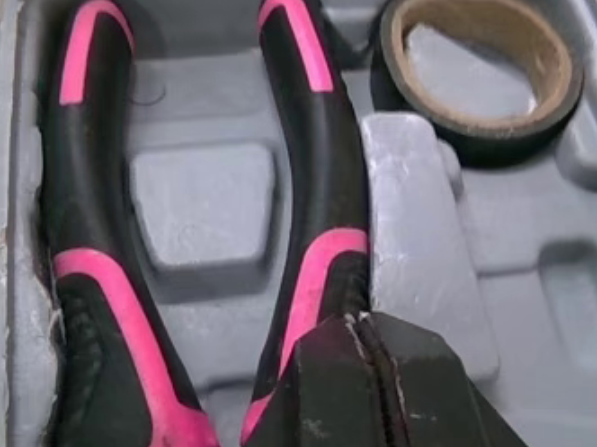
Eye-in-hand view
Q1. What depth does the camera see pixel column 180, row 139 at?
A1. 135 mm

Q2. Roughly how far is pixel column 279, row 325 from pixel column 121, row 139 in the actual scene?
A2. 48 mm

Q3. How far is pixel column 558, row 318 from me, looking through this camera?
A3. 120 mm

